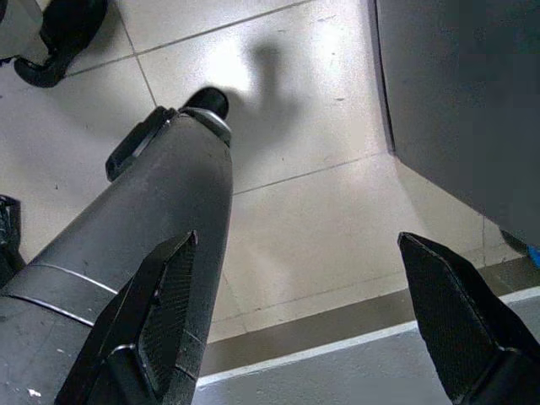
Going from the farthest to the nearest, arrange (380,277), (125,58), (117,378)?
1. (380,277)
2. (125,58)
3. (117,378)

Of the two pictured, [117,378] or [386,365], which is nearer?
[117,378]

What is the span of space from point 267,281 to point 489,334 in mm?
715

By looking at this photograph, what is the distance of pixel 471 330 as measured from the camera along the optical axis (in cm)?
7.5

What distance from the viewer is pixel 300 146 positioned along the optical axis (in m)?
0.646

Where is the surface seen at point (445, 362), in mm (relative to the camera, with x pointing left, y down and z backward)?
(-44, 42, -85)

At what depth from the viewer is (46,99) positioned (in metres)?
0.602

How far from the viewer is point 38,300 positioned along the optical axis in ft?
0.341

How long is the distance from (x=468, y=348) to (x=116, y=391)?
7.6cm

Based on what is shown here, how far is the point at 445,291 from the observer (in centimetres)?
8.6

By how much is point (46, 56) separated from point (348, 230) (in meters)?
0.608

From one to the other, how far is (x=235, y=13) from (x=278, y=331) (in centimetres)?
67.2

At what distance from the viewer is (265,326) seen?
0.807 metres

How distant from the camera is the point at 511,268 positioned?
758 mm

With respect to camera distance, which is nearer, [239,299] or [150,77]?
[150,77]

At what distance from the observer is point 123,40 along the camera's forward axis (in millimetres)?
570

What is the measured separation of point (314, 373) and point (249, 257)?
0.912ft

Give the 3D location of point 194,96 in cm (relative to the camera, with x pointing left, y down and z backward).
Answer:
(13.1, -17.3, -59.2)

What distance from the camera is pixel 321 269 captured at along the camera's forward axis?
75.4 centimetres

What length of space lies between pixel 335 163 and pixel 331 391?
454 millimetres

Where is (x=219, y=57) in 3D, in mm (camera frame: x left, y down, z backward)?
(87, -238, -585)

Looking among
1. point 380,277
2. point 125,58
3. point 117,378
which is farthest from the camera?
point 380,277
